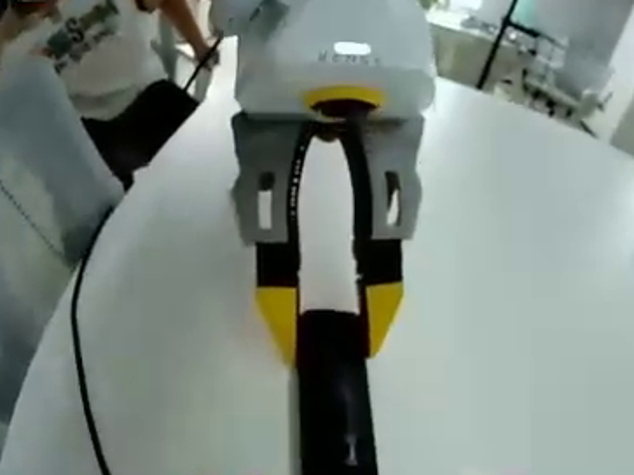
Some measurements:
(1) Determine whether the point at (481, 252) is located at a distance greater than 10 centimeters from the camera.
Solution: Yes
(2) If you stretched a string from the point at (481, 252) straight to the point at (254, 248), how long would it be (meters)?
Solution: About 0.186 meters
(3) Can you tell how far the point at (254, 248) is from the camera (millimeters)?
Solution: About 267 millimeters
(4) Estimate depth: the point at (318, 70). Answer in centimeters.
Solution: About 9.9 centimeters
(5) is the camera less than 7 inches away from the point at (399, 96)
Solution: Yes
